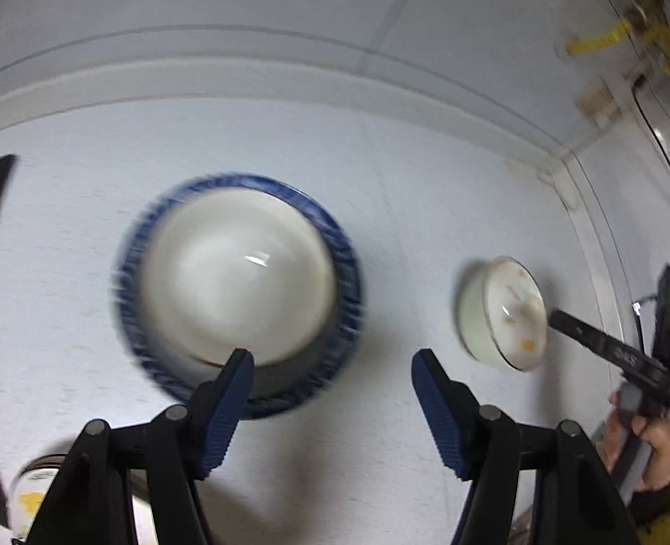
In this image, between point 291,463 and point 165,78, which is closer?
point 291,463

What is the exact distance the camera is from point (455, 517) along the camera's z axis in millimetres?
211

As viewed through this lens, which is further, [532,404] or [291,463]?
[532,404]

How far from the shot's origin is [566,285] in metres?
0.42

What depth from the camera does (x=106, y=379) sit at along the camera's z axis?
0.17m

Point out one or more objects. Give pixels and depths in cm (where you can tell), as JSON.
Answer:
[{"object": "plain white bowl", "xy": [240, 277], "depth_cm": 22.1}, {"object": "yellow-printed dish", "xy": [40, 492]}, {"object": "blue-rimmed bowl", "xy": [350, 282], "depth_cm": 21.4}]

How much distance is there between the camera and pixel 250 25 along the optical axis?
229 mm

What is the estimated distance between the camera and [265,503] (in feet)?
0.56

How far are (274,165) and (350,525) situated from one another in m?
0.33

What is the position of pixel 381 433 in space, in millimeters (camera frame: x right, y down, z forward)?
(39, 133, 220)

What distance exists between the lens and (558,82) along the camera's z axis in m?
0.32

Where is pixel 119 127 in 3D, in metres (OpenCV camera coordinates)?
(-0.231, -0.156, 0.232)

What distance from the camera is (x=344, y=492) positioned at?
19.2 centimetres

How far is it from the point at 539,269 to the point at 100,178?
1.889 feet

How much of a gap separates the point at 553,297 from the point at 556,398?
15.9 centimetres

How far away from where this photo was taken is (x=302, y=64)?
0.987 ft

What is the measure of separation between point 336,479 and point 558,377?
0.36 metres
